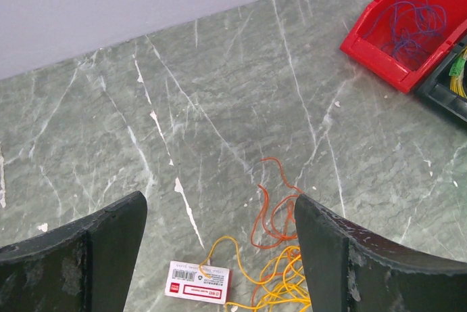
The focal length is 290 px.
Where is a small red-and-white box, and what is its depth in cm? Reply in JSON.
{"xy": [189, 285], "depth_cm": 32.4}
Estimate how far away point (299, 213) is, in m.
0.14
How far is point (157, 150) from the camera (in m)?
0.41
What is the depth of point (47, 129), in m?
0.43
